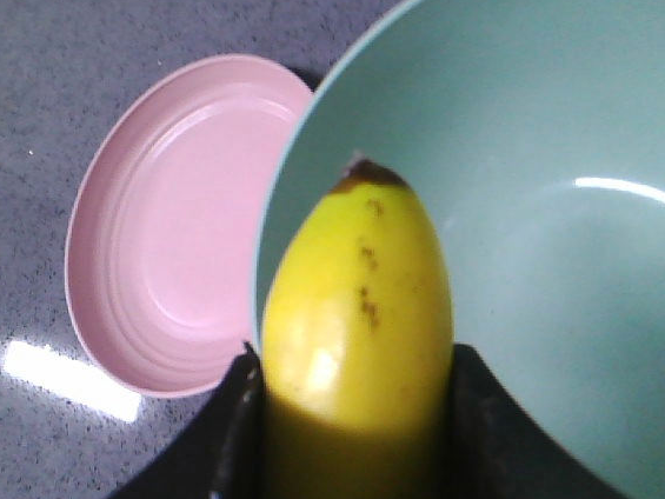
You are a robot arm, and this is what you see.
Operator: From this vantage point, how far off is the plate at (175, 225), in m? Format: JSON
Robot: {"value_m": 0.371}
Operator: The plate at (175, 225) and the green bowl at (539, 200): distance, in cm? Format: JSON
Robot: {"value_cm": 22.7}
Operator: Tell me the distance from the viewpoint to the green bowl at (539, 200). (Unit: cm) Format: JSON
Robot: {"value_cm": 24.5}
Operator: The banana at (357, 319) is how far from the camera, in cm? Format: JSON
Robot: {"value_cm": 9.0}
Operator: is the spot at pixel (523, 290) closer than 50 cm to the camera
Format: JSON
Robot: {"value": true}
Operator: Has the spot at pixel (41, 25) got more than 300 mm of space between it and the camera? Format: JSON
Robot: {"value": true}
